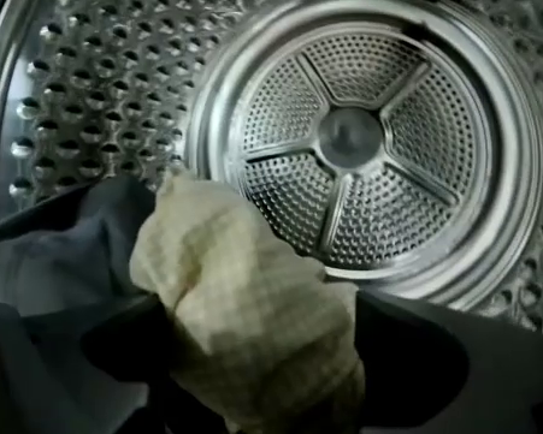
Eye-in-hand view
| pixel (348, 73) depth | 8.5 in |
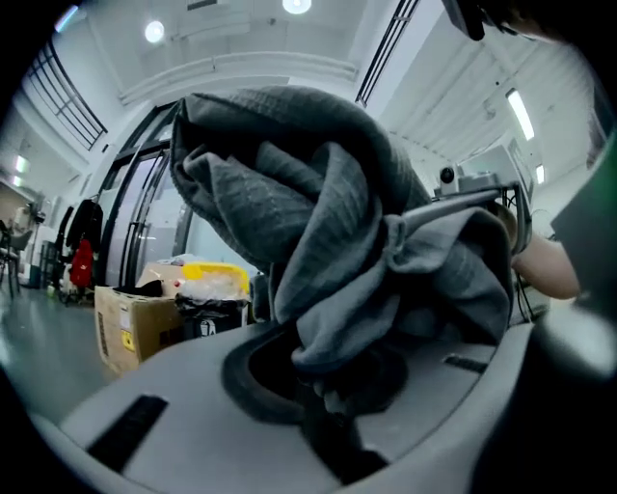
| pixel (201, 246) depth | 52.3 in |
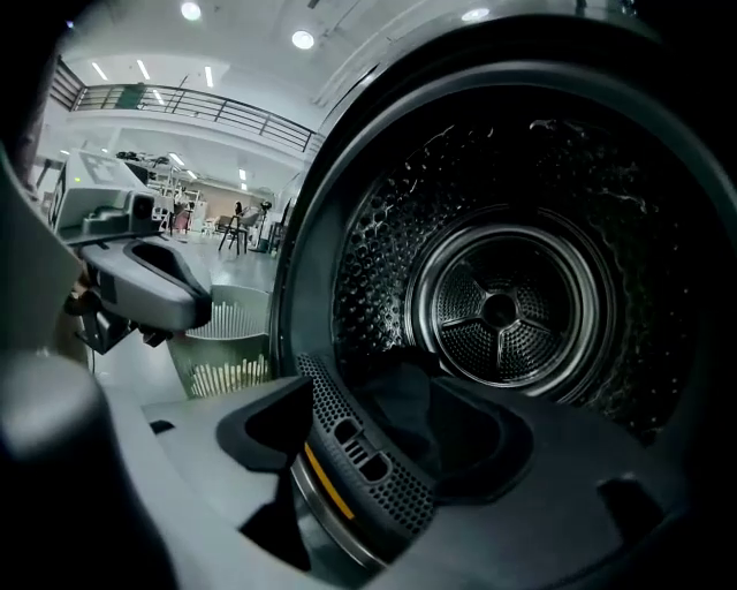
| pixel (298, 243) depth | 8.8 in |
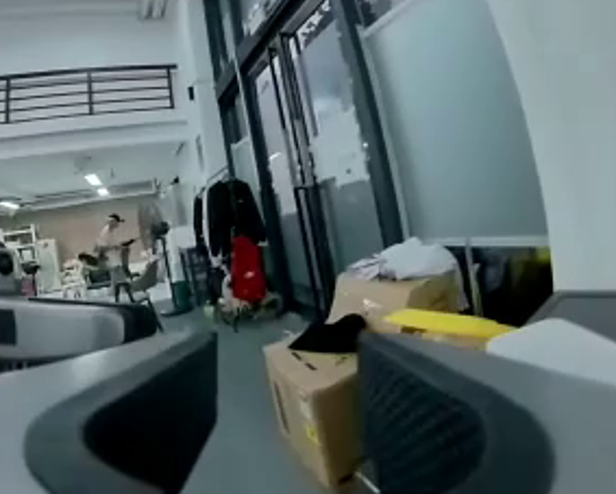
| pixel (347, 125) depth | 75.5 in |
